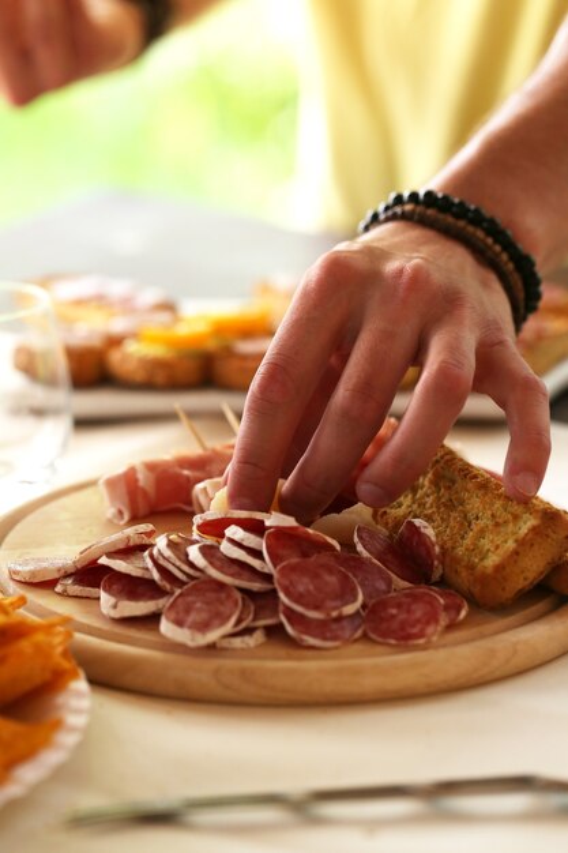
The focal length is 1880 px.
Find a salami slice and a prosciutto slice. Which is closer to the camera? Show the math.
Salami slice: at (318, 587), depth ~ 64.6 cm
Prosciutto slice: at (161, 483), depth ~ 77.2 cm
Depths: 64.6 < 77.2
Closer to the camera: salami slice
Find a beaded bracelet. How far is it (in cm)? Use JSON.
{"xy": [470, 237], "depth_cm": 76.6}
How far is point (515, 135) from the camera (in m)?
0.815
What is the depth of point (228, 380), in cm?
99.4
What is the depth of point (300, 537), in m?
0.670
